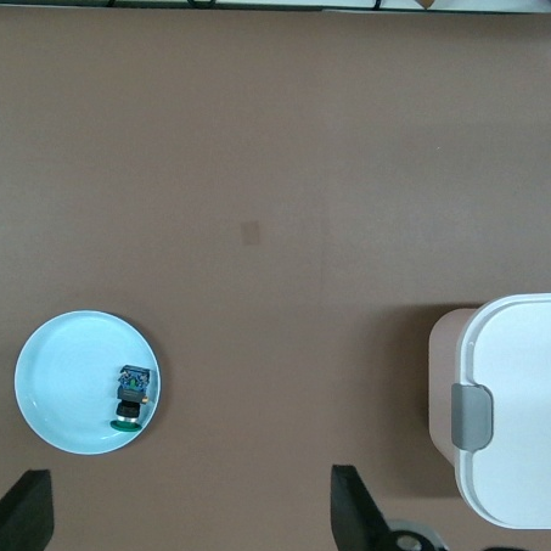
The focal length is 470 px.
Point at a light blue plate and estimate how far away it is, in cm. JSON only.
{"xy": [72, 359], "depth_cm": 60.6}
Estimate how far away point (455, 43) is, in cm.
59.5
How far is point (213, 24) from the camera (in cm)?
59.5
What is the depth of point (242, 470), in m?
0.614
